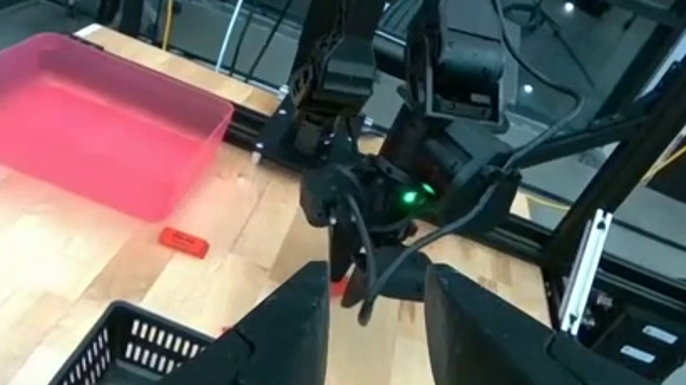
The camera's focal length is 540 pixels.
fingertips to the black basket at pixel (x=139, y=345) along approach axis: 260 mm
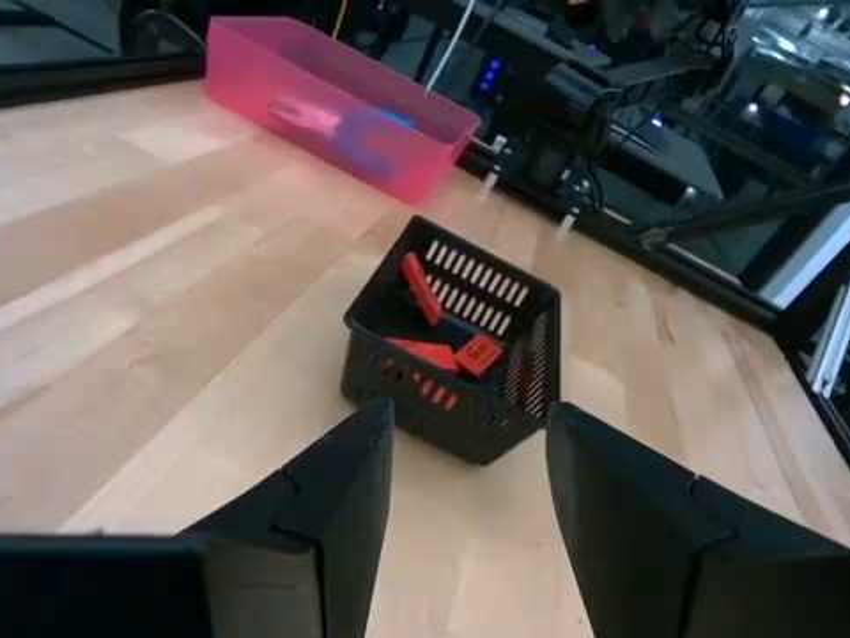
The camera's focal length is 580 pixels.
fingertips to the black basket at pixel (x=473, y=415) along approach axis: 150 mm
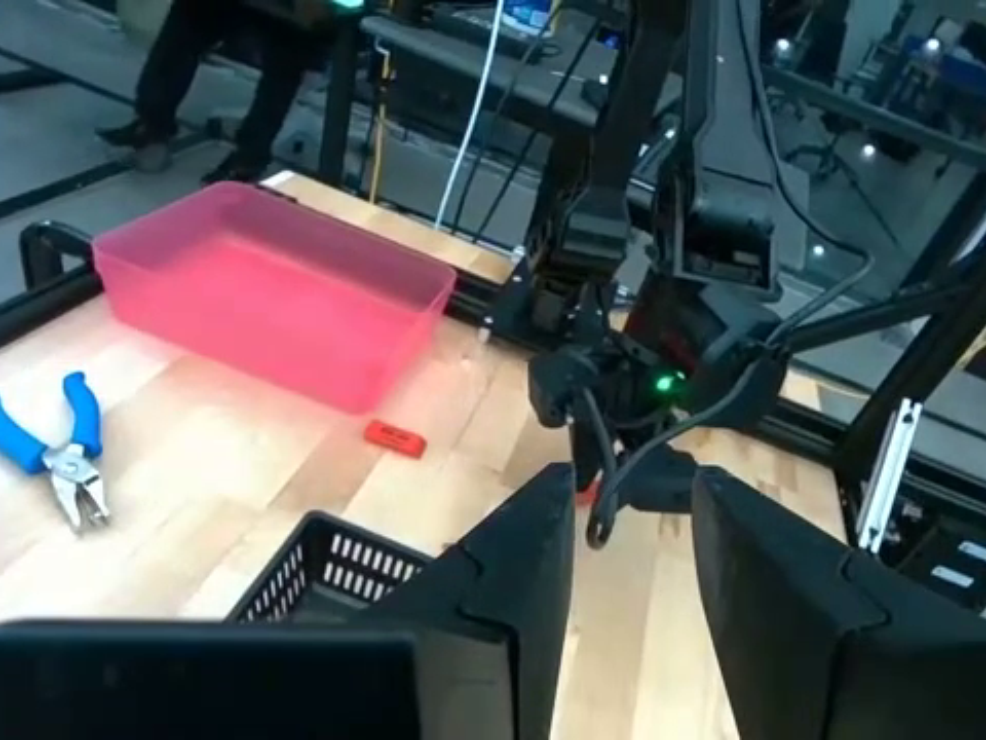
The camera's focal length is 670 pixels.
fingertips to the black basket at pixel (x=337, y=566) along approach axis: 260 mm
